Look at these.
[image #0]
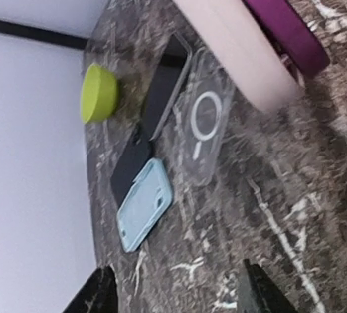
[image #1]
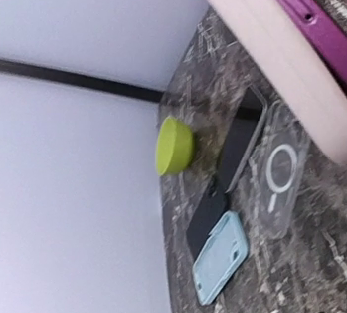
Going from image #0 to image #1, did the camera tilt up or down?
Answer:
up
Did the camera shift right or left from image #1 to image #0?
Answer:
right
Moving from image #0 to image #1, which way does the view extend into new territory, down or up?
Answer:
up
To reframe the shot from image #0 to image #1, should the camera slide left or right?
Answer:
left
